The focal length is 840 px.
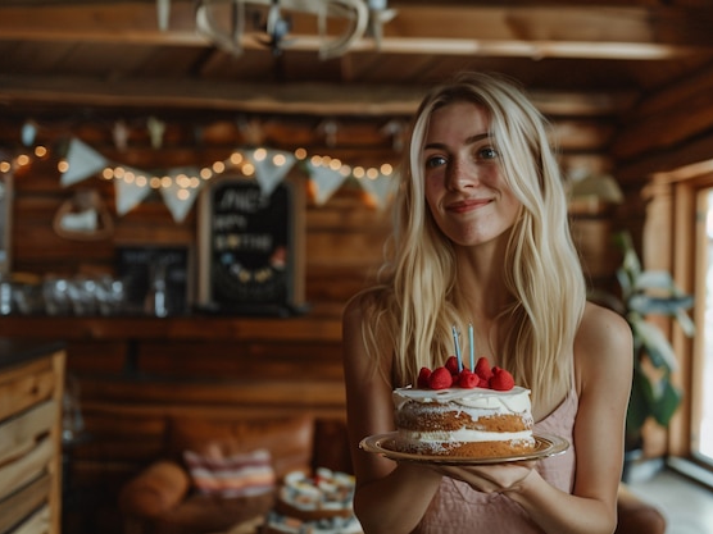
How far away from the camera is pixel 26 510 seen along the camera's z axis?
3.00 m

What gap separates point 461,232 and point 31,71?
449 cm

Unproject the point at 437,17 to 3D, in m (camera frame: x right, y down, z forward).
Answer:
(0.38, -1.16, 3.89)

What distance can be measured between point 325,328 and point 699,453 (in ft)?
7.93

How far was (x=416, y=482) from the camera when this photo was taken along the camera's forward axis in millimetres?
1375

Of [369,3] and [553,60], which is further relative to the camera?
[553,60]

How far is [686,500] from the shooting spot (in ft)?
15.2

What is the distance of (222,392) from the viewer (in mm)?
5081

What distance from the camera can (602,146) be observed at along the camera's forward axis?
5416 millimetres

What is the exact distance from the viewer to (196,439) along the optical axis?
4709 mm

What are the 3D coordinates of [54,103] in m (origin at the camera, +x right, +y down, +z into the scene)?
(-1.86, -1.01, 5.14)

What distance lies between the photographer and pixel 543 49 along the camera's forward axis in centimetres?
402

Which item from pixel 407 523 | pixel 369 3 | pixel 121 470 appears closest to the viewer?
pixel 407 523

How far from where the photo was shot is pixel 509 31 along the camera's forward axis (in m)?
3.93

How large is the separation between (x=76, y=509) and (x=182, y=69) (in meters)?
2.72

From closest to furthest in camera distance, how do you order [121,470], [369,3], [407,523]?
[407,523] < [369,3] < [121,470]

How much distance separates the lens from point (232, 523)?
163 inches

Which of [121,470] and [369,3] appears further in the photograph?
[121,470]

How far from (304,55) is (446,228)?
392cm

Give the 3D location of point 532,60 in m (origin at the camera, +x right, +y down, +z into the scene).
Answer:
(1.10, -1.29, 5.23)

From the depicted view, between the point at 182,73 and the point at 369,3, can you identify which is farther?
the point at 182,73

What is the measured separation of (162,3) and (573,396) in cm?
217

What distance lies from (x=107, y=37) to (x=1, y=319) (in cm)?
194
